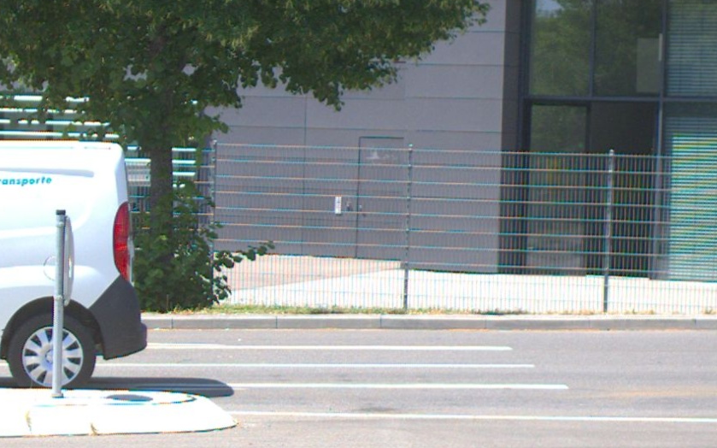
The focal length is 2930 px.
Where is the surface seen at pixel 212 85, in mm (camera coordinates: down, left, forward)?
(-1552, 1645, 33090)

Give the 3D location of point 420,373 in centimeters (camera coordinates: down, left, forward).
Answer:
(120, -50, 2378)

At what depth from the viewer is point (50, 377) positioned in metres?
21.0

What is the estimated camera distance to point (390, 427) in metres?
19.7

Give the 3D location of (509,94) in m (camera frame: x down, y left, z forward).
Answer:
(-2.42, -2.85, 55.66)

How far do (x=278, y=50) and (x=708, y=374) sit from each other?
981cm

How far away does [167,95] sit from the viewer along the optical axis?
30945mm

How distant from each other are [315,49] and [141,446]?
14263 millimetres

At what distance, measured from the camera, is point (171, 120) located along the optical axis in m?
30.9

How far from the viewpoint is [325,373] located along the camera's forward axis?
23656mm

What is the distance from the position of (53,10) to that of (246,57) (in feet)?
9.29

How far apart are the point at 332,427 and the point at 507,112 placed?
36.4 m

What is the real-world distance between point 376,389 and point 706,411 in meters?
2.69

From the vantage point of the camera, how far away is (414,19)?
3114 cm

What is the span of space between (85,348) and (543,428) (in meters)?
3.53

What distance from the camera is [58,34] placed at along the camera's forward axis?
30.8 m

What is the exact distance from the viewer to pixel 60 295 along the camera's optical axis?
21118 mm

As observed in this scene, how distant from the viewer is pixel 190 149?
3127 cm
